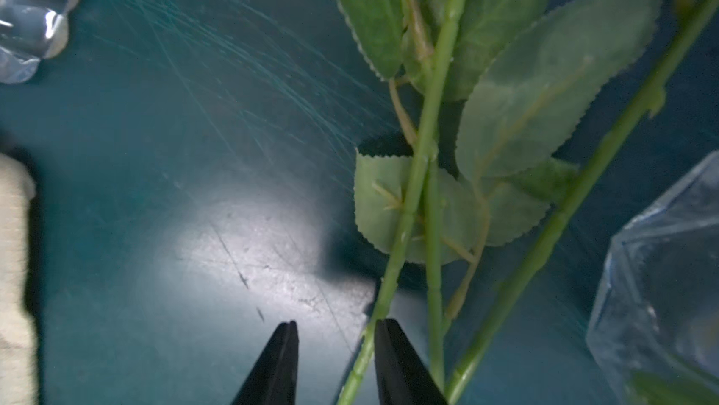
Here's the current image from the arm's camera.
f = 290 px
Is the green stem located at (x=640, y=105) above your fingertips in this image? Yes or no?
Yes

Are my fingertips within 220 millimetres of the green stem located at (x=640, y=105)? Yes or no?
Yes

